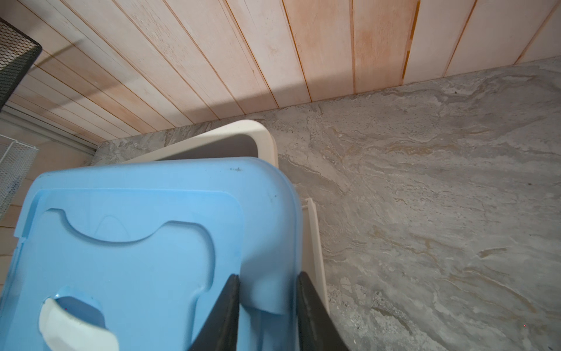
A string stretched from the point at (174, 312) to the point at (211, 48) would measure 12.2 inches.
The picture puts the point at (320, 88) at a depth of 12.9 inches.
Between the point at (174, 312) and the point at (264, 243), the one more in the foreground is the point at (264, 243).
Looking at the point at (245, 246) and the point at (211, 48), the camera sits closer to the point at (245, 246).
